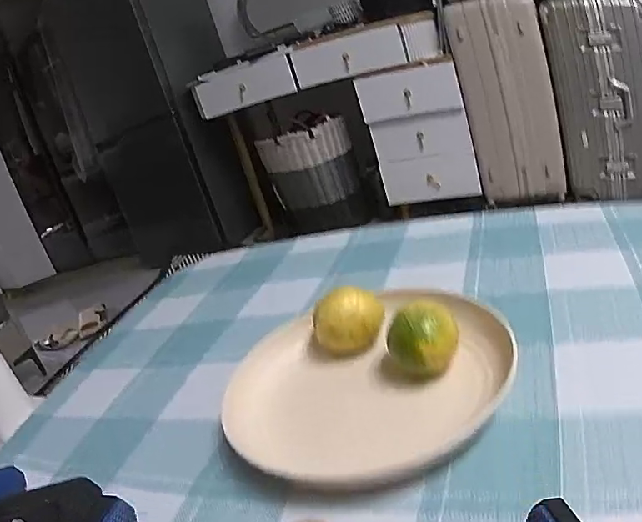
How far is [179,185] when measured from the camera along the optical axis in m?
2.091

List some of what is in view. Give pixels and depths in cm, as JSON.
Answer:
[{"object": "round cream plate", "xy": [308, 434], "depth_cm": 31.2}, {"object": "yellow fruit", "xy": [348, 319], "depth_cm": 36.0}, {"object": "green citrus", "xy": [421, 338], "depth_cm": 31.0}]

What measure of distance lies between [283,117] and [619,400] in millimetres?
2107

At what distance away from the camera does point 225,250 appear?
7.104ft

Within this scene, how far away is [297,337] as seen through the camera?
401mm

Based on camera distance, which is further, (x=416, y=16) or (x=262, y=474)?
(x=416, y=16)

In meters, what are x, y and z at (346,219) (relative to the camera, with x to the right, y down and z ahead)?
(0.096, -0.158, 1.948)

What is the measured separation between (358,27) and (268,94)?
39.7 cm

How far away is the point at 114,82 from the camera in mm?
1965

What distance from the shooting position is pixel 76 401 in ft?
1.509

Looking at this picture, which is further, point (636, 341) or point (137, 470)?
point (137, 470)

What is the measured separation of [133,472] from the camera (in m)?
0.332

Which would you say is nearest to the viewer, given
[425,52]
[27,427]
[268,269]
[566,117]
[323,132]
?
[27,427]

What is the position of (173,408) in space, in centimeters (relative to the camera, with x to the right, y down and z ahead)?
(-12.3, 11.7, 39.6)

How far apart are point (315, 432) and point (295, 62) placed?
1.623 metres

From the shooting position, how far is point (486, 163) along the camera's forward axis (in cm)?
165.1

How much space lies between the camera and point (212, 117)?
1.911 meters

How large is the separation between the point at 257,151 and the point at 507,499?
1.874m
